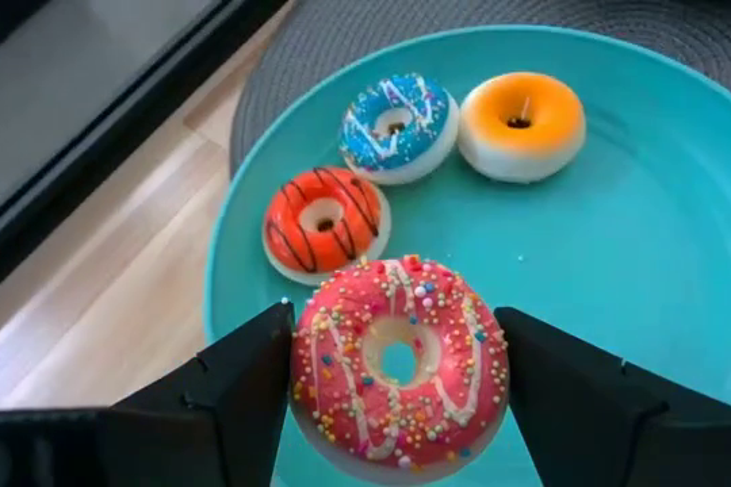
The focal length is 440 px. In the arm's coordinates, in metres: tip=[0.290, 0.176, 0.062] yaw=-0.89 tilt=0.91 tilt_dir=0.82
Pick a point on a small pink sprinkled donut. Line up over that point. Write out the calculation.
Small pink sprinkled donut: at (400, 433)
Going straight down, the gripper lands at: (400, 323)
Gap right in the image ≈ 0.001 m
Gap up in the image ≈ -0.028 m
Image right, in the arm's axes = (cos(yaw), sin(yaw)) = (cos(-0.89), sin(-0.89)) = (0.629, -0.777)
Image up, in the arm's axes = (-sin(yaw), cos(yaw)) = (0.777, 0.629)
Move = gap right × image right + gap up × image up = 0.001 × (0.629, -0.777) + (-0.028) × (0.777, 0.629) = (-0.021, -0.018) m
Target = tip + move = (0.290, 0.176) + (-0.021, -0.018) = (0.269, 0.158) m
Length of the move = √((-0.021)² + (-0.018)²) = 0.028 m
Lined up before moving (within 0.02 m)? 0.028 ≥ 0.02, so no
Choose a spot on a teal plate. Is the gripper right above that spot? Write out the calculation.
Teal plate: at (631, 249)
Going straight down, the gripper lands at: (400, 323)
Gap right in the image ≈ 0.080 m
Gap up in the image ≈ 0.040 m
Image right, in the arm's axes = (cos(yaw), sin(yaw)) = (cos(-0.89), sin(-0.89)) = (0.629, -0.777)
Image up, in the arm's axes = (-sin(yaw), cos(yaw)) = (0.777, 0.629)
Move = gap right × image right + gap up × image up = 0.080 × (0.629, -0.777) + 0.040 × (0.777, 0.629) = (0.081, -0.037) m
Target = tip + move = (0.290, 0.176) + (0.081, -0.037) = (0.371, 0.139) m
Length of the move = √(0.081² + (-0.037)²) = 0.089 m
Lined up (within 0.02 m)? 0.089 ≥ 0.02, so no
